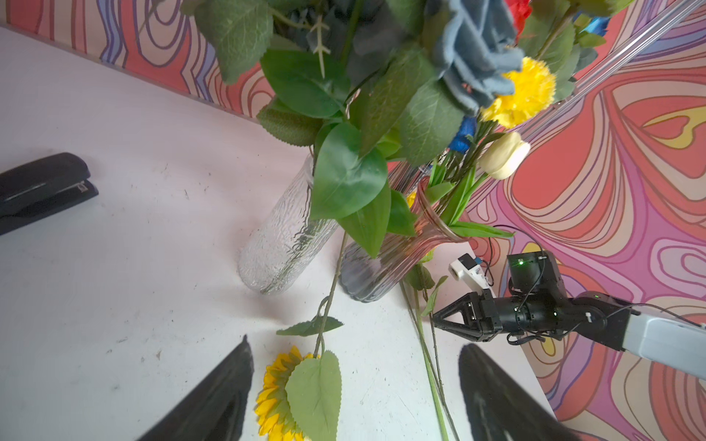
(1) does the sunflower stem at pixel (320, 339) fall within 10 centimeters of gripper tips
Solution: no
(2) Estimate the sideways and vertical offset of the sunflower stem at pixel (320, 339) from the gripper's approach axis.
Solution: 3.7 centimeters to the left and 14.0 centimeters down
